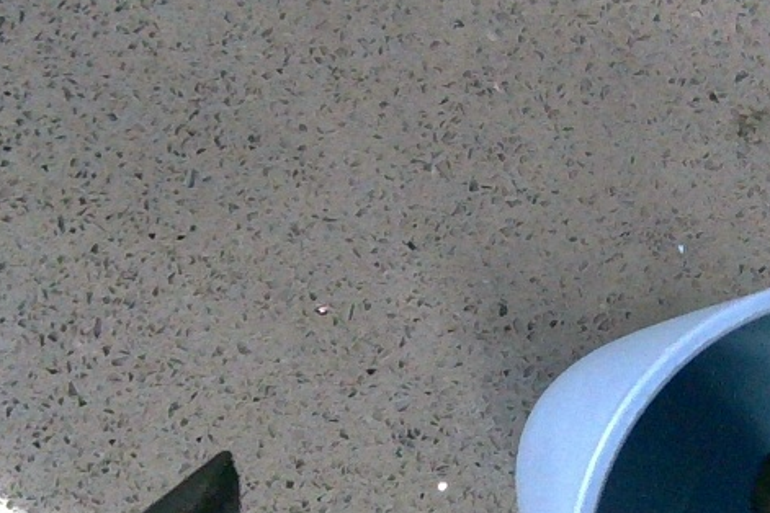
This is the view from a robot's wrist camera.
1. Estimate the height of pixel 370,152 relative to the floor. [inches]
around 0.0 inches
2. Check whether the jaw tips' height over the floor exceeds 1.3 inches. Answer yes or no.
yes
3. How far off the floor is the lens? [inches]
around 7.2 inches
